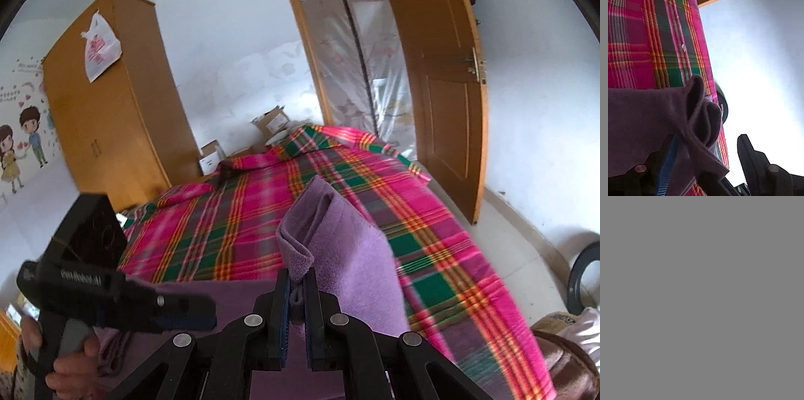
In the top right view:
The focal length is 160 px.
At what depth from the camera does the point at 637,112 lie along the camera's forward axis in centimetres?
14.3

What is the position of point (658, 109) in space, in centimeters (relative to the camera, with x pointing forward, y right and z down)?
(15.7, -4.9, 1.2)

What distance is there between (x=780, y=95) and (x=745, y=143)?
1310mm

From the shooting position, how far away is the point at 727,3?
4.194 ft

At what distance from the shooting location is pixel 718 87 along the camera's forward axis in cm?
147.5

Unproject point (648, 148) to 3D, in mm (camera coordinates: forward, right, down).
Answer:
(145, -57, 50)

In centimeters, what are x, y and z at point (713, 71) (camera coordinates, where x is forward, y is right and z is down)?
(147.0, 7.3, -24.5)

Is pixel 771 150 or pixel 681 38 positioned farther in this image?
pixel 771 150

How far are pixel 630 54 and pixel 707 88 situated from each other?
19.8cm

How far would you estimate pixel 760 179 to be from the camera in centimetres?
7.5

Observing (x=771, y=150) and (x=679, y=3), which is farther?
(x=771, y=150)

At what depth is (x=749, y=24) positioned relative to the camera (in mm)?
1241

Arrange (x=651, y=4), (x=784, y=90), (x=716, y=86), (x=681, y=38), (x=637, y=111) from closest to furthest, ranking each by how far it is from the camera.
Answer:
(x=637, y=111) < (x=651, y=4) < (x=681, y=38) < (x=784, y=90) < (x=716, y=86)

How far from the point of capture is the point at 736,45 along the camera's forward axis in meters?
1.332

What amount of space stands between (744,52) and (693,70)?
1.136 metres

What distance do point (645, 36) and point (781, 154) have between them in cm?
155.5

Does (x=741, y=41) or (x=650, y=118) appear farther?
(x=741, y=41)

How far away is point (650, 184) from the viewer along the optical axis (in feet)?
0.236

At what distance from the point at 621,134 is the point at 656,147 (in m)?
0.040

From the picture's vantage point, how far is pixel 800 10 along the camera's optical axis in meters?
1.029

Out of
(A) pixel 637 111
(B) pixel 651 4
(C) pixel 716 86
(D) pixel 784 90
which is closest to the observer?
(A) pixel 637 111

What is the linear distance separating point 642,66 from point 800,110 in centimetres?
137.7

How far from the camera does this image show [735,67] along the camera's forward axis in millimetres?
1371
